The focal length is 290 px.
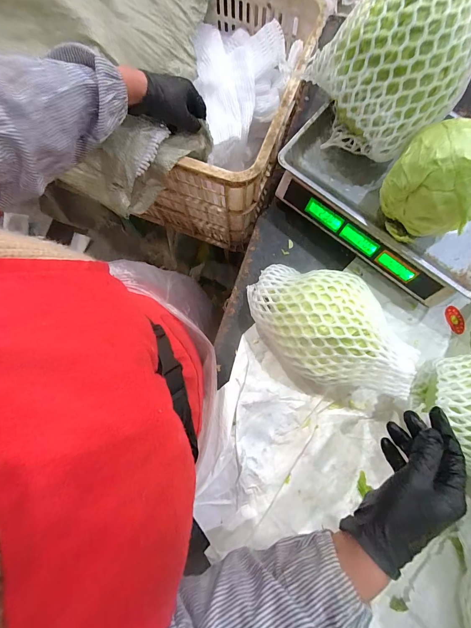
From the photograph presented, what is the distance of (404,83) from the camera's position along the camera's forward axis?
314 millimetres

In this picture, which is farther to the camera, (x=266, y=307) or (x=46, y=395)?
(x=266, y=307)

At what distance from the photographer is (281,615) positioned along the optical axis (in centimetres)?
25.6

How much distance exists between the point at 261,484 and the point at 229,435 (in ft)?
0.265

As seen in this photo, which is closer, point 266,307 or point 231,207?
point 266,307

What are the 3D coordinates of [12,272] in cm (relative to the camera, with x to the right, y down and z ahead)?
(-12.0, -2.3, 15.8)

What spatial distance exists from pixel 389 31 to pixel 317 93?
0.875ft

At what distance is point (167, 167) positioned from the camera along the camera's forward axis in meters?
0.454

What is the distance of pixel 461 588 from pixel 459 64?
63.0 centimetres

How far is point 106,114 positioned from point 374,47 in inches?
12.80

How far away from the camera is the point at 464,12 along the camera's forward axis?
10.92 inches

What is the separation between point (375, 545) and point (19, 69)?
55.4 centimetres

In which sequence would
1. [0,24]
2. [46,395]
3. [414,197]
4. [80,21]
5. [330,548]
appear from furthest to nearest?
[0,24] → [80,21] → [414,197] → [330,548] → [46,395]

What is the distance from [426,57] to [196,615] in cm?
59.3

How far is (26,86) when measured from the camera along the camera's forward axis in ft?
0.945

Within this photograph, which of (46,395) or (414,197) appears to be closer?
(46,395)

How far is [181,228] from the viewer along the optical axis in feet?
2.484

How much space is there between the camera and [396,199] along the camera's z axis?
1.131 feet

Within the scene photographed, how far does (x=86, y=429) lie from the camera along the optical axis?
154 millimetres

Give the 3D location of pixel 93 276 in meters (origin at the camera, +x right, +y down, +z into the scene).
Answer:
(-0.097, -0.026, 0.201)

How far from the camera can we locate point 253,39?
21.77 inches

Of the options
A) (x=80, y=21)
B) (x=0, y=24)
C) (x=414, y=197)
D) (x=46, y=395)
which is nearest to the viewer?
(x=46, y=395)

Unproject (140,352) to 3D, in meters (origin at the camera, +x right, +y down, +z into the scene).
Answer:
(-0.070, 0.028, 0.218)
